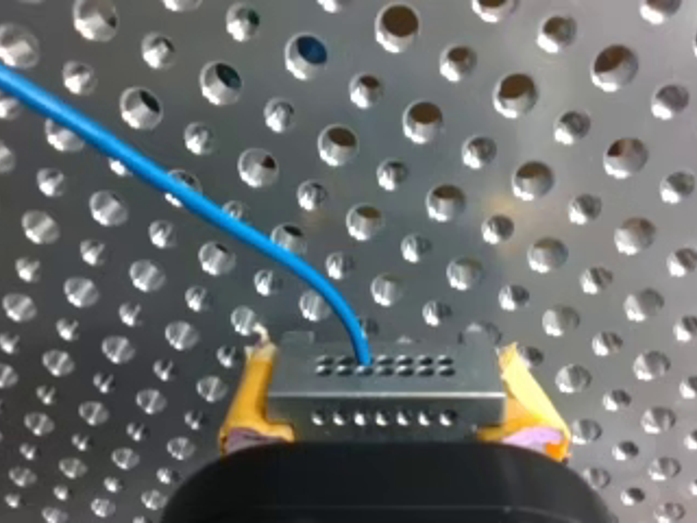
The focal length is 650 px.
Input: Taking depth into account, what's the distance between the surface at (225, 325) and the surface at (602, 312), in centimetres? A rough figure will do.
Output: 10
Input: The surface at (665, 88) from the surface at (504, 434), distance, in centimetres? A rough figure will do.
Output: 8
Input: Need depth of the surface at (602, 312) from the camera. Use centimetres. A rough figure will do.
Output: 16
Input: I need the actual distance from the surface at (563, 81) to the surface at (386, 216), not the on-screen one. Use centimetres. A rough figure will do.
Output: 5
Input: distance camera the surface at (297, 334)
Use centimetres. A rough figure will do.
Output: 13
